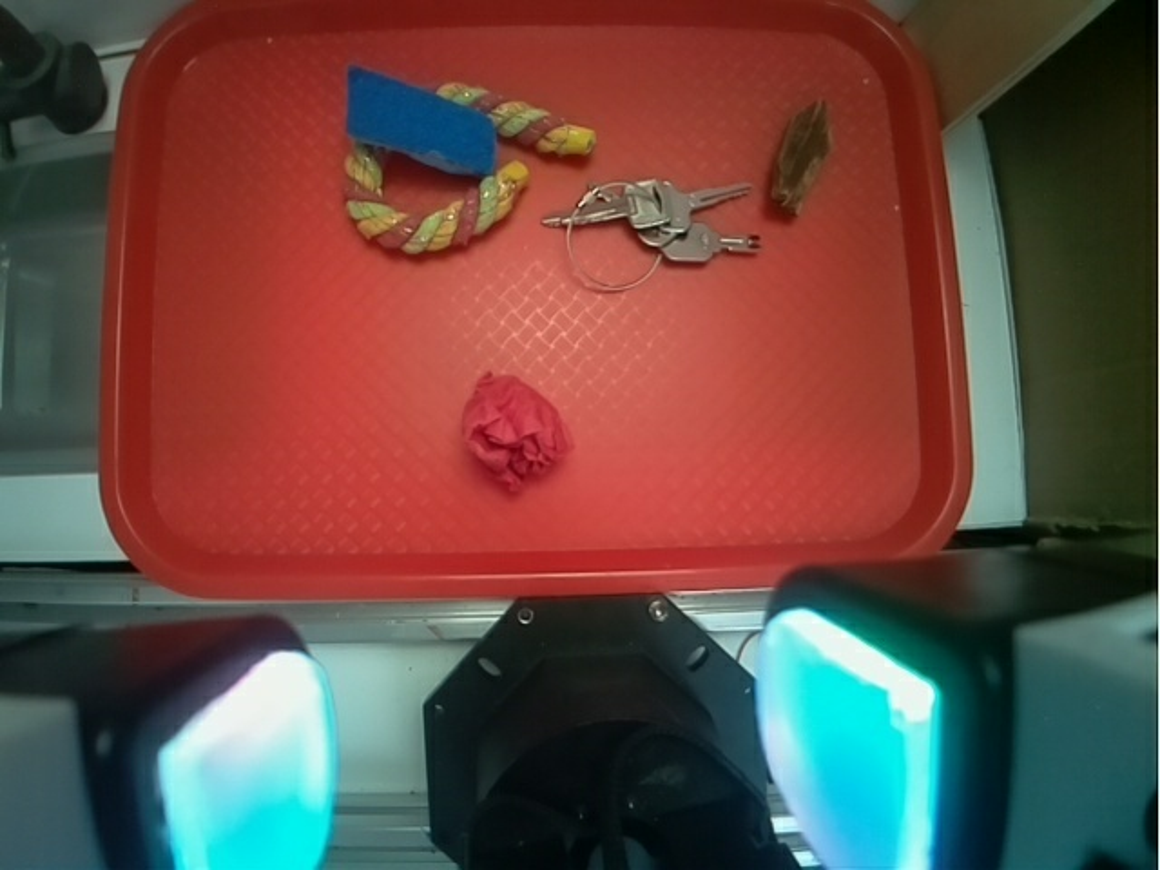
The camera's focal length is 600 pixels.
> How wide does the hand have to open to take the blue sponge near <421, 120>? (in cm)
I'd put it at 3.1 cm.
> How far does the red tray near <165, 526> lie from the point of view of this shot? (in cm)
Maybe 27.9 cm.
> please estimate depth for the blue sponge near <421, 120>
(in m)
I'd estimate 0.260 m.
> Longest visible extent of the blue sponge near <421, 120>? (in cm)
Roughly 6.7 cm at its longest.
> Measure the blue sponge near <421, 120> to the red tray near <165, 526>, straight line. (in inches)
Around 8.8 in.
